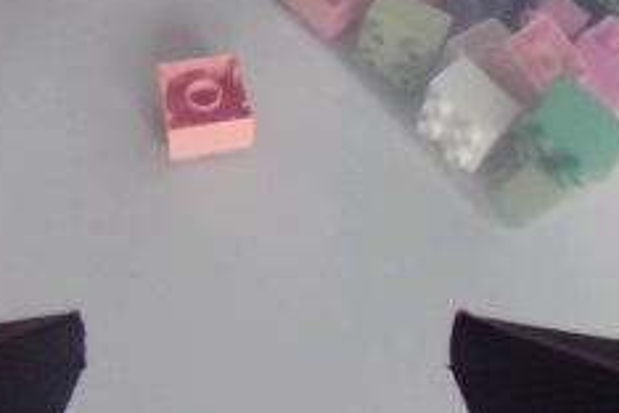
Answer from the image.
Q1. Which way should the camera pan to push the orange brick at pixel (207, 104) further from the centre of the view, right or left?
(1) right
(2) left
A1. 1

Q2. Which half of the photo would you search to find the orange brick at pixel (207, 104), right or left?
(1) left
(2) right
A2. 1

